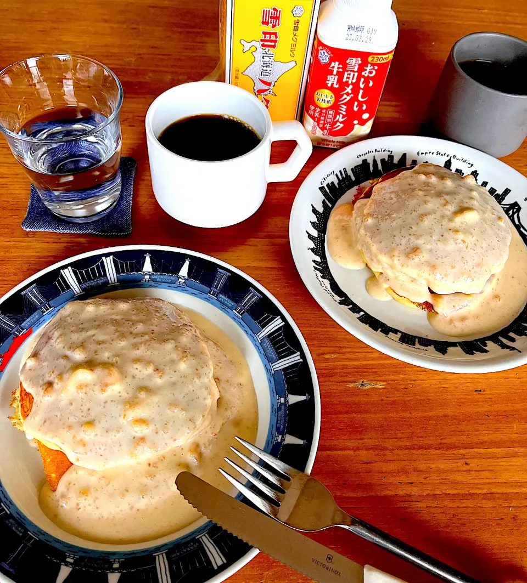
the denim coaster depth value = 22.7 inches
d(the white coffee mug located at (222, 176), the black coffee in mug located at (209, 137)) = 2.0 inches
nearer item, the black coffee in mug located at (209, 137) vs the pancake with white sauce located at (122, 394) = the pancake with white sauce
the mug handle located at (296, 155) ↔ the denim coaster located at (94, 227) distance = 6.4 inches
